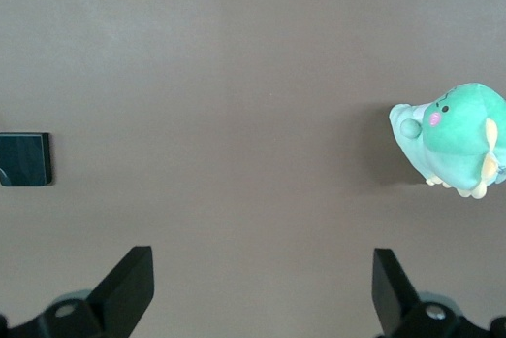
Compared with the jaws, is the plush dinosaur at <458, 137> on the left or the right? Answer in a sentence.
With the gripper as reference, the plush dinosaur at <458, 137> sits to the right.
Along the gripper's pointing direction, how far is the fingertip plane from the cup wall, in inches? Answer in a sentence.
I'd need a view that shows the cup wall, and this one doesn't.
